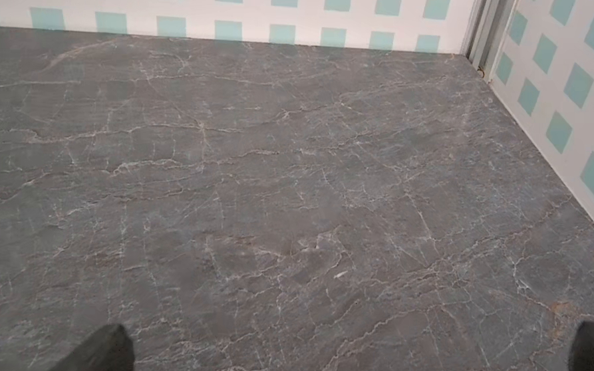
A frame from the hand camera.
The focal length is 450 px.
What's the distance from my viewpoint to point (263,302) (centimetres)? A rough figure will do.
25

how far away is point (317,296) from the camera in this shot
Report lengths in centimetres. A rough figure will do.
26

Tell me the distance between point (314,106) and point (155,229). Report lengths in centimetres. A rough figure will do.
17

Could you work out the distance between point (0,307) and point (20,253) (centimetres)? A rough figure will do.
3

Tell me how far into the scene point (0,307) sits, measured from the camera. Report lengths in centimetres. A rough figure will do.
25

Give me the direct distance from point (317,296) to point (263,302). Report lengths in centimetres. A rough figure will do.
3

